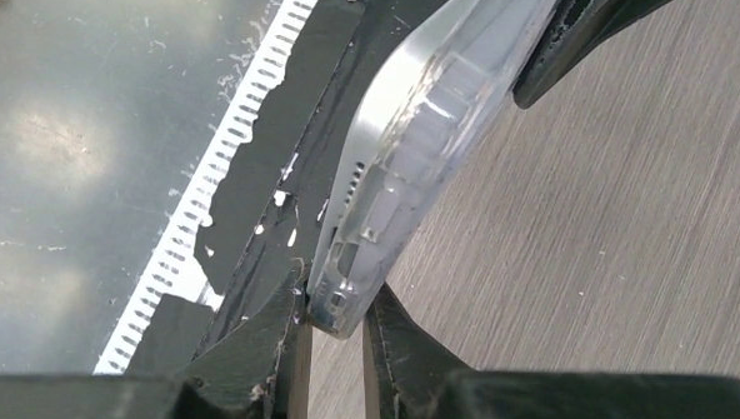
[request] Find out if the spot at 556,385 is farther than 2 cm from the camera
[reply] yep
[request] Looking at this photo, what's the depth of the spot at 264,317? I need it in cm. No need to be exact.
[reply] approximately 11 cm
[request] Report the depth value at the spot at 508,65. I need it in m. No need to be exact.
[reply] approximately 0.09 m
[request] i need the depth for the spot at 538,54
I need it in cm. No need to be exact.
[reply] approximately 15 cm
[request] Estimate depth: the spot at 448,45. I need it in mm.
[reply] approximately 86 mm
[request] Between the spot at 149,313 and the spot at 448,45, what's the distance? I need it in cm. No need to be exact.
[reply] approximately 40 cm
